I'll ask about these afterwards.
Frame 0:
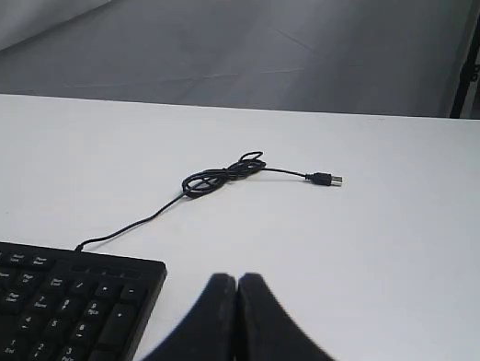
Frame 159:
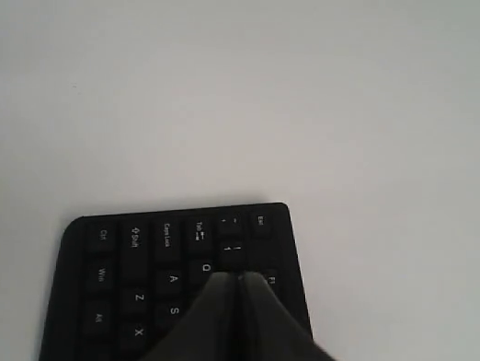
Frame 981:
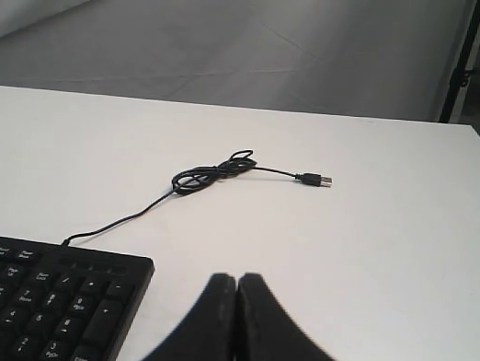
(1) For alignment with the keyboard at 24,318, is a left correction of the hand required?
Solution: yes
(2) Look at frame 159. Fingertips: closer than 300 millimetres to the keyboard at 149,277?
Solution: yes
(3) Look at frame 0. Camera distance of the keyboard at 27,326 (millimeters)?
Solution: 281 millimetres
